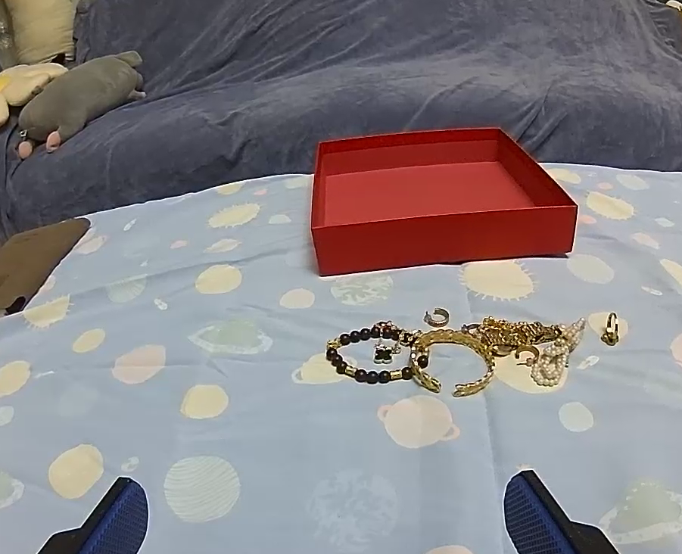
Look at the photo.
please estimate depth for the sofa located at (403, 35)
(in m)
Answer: 1.246 m
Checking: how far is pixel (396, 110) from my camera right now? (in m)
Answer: 0.988 m
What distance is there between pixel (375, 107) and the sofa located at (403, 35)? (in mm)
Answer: 439 mm
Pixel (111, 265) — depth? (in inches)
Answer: 19.6 in
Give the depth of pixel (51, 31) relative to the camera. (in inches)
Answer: 56.6 in
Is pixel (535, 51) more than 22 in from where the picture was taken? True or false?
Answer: true
